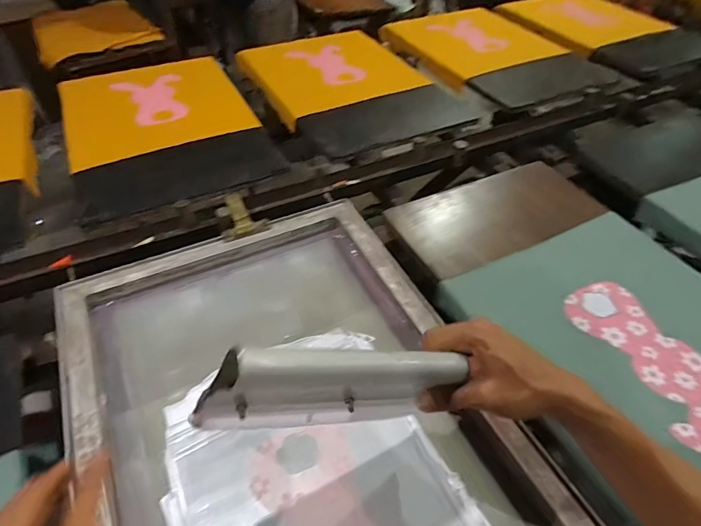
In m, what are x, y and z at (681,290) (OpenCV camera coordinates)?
(0.524, 0.044, 0.694)

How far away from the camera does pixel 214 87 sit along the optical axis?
1.001 m

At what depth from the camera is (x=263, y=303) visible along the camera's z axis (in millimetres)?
597

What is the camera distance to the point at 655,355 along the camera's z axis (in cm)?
58.9

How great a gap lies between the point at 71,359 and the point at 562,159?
1.114 m

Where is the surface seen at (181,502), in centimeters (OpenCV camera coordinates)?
(-17.9, 25.2, 42.1)

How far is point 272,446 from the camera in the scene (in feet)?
1.531

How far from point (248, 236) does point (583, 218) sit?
1.907 feet

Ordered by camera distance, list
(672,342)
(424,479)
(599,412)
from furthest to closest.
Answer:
1. (672,342)
2. (424,479)
3. (599,412)

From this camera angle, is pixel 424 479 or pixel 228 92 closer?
pixel 424 479

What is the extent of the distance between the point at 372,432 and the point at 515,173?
0.571 m

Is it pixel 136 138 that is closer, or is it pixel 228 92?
pixel 136 138

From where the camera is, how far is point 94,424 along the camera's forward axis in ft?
1.441

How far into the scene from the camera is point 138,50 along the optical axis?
1603 mm

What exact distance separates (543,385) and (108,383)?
479 millimetres

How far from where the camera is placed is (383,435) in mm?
478

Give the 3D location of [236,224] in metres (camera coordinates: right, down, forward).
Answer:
(-0.188, -0.063, 0.660)

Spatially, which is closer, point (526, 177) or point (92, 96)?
point (526, 177)

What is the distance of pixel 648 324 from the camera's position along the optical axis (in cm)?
62.3

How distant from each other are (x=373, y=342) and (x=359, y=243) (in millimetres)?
165

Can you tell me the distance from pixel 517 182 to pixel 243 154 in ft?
1.742

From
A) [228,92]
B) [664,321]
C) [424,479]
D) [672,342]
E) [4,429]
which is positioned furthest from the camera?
[228,92]

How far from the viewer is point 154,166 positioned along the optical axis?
0.738 m
